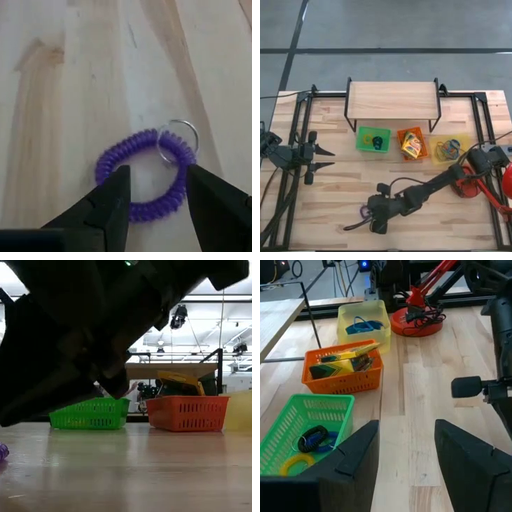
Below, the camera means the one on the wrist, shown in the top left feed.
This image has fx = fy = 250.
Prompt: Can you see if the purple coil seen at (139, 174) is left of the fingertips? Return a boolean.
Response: true

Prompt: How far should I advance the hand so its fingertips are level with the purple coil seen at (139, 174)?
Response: The purple coil seen at (139, 174) lies ahead of the gripper tips, along the gripper axis, by 2.7 cm.

